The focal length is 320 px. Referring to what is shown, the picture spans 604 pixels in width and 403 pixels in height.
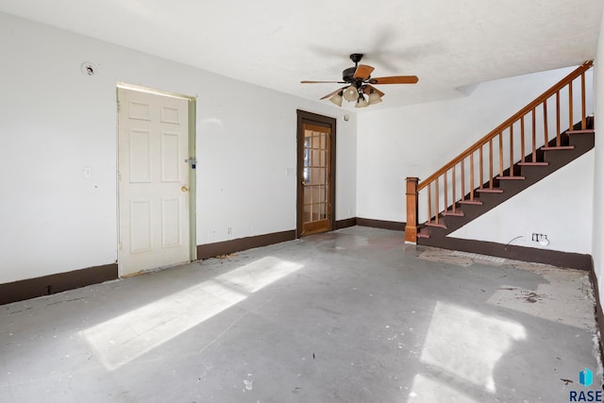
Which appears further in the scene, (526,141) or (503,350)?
(526,141)

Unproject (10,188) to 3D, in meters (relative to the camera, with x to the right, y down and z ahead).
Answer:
(-2.73, -0.12, 3.01)

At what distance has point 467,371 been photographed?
6.55 feet

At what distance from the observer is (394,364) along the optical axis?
2068 mm

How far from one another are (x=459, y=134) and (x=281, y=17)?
170 inches

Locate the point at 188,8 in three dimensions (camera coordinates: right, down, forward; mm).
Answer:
(-1006, -1703, 2834)

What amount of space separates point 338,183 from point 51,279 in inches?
202

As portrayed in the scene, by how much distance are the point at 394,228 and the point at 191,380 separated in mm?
5728

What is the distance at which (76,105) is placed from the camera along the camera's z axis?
336 centimetres

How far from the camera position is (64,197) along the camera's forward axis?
10.9 feet

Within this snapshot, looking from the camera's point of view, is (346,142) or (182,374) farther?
(346,142)

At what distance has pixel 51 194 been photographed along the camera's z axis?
3.23 meters

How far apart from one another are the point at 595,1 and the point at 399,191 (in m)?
4.42

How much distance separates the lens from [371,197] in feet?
23.9

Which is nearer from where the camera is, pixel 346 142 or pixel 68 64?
pixel 68 64

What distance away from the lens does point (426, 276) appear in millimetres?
3893

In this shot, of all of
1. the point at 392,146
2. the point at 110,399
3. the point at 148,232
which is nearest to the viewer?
the point at 110,399

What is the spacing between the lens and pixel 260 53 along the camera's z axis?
3.83 m

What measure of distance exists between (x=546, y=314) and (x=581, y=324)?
24 centimetres

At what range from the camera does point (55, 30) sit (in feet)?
10.5

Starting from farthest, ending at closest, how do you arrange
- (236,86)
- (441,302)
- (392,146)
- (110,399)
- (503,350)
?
(392,146) > (236,86) > (441,302) > (503,350) > (110,399)

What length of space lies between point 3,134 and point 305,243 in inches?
164

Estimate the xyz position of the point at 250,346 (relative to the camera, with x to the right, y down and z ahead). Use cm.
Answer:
(-37, 104, 228)
